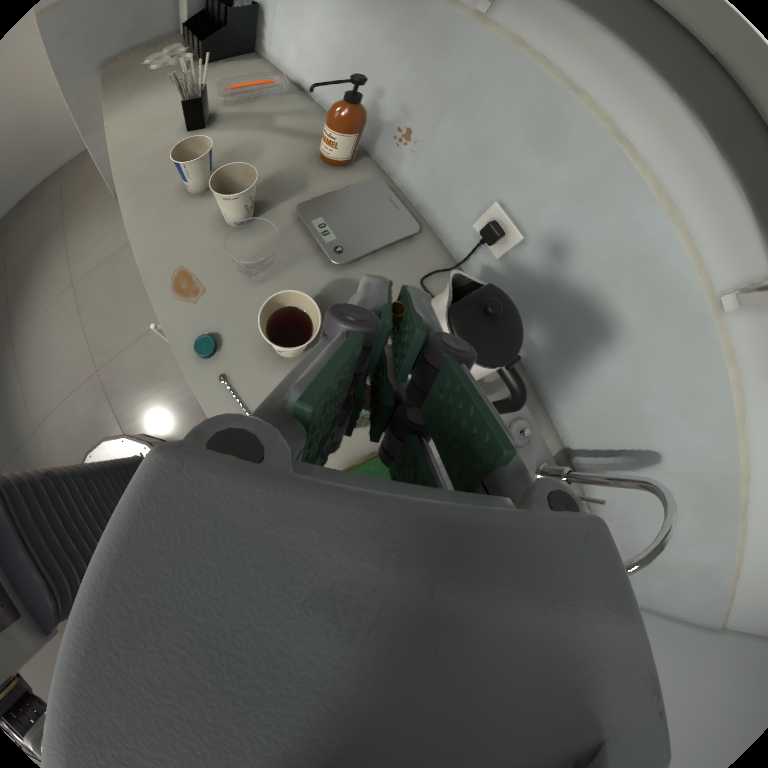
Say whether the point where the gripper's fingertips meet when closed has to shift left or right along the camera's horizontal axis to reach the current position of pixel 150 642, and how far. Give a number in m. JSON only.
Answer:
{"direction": "left", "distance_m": 0.019}

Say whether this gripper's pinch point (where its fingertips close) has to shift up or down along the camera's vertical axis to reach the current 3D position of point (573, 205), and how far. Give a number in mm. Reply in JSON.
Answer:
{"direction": "up", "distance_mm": 252}

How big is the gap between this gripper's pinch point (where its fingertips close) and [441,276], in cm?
55.0

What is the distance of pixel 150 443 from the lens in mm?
940

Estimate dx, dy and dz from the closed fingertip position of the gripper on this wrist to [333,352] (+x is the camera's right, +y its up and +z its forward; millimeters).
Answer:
(-9, -8, -61)

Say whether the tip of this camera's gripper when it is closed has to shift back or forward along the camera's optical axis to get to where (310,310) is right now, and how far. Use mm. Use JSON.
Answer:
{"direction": "forward", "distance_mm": 315}

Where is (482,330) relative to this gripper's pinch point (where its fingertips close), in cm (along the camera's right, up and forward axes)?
(12.1, 5.0, 23.1)

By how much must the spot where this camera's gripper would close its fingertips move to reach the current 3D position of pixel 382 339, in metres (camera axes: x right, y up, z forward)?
(0.001, -0.001, -0.035)

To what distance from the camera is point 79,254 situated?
1079 mm

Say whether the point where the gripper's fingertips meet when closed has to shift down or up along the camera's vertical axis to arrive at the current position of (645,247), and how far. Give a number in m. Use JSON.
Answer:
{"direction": "up", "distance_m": 0.174}

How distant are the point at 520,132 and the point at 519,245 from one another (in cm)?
20.5

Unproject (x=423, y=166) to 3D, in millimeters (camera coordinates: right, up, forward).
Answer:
(82, 452, 533)

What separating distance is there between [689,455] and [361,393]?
62.4 cm

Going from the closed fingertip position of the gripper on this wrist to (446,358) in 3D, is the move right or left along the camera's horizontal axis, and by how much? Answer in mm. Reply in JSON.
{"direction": "right", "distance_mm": 19}

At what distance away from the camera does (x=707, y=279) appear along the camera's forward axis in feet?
0.769

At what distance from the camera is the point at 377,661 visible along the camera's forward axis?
2.1 centimetres

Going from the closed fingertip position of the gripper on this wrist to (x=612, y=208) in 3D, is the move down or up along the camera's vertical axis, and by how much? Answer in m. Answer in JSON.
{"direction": "up", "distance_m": 0.230}

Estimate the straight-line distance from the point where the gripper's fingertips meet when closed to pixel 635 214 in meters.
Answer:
0.429

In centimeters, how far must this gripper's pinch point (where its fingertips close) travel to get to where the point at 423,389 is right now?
4.2

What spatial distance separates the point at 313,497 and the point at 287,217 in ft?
2.103
